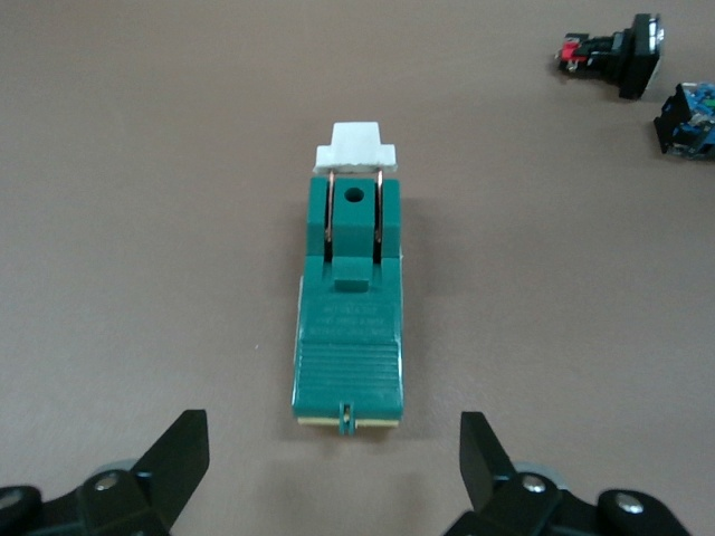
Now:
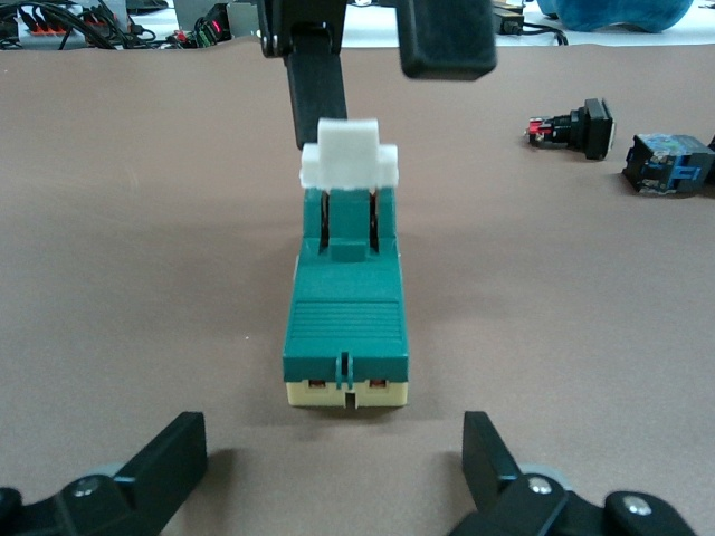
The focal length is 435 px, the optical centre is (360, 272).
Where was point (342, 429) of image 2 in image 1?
[343, 447]
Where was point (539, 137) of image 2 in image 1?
[571, 67]
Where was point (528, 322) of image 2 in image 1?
[518, 333]
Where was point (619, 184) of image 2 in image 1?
[646, 141]
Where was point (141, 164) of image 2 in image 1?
[122, 95]
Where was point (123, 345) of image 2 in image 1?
[144, 352]
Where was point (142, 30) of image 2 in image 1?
out of view
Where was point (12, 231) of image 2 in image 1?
[5, 199]
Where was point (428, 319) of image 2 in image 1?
[424, 328]
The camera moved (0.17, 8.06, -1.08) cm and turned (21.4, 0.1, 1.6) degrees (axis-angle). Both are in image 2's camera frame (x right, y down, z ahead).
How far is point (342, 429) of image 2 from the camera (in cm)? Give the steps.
Same point in image 1: (343, 447)
Lens distortion: small
With the camera's turn undone = (343, 447) rotated by (-21.4, -0.1, -1.6) degrees = (346, 683)
Shift in y = 683 - 429 = 254 px
Pixels from centre = 683 - 272 = 411 px
Depth = (focal length * move down - pixels from centre * move ahead) / shift = (435 * 8.06 - 411 * (-1.08)) / 254 = (3506.1 - (-443.88)) / 254 = 3949.98 / 254 = 15.6 cm
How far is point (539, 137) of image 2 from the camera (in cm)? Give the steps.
Same point in image 1: (571, 67)
Lens distortion: small
With the camera's turn undone = (571, 67) rotated by (-21.4, -0.1, -1.6) degrees = (547, 238)
Shift in y = 238 - 137 = 101 px
Pixels from centre = 238 - 272 = -34 px
Depth = (focal length * move down - pixels from centre * move ahead) / shift = (435 * 8.06 - (-34) * (-1.08)) / 101 = (3506.1 - 36.72) / 101 = 3469.38 / 101 = 34.4 cm
